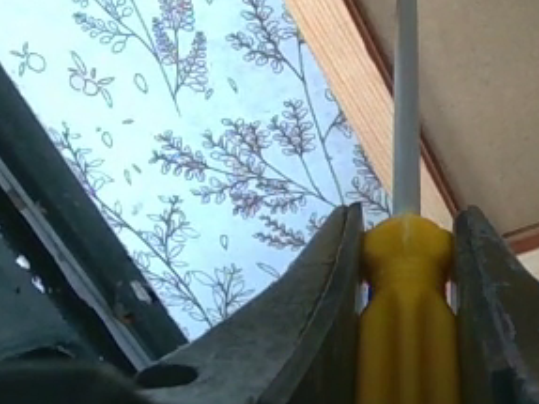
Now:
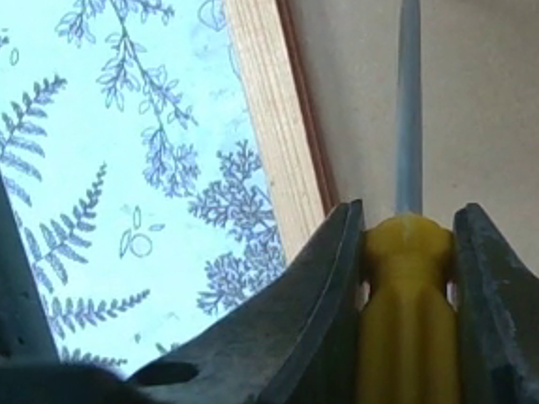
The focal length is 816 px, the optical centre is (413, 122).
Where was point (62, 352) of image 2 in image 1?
out of view
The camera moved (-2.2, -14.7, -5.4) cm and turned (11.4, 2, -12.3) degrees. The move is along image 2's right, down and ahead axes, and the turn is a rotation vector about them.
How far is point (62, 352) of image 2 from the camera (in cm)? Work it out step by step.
In image 1: out of view, so can't triangulate
Depth by eye ≈ 26.5 cm
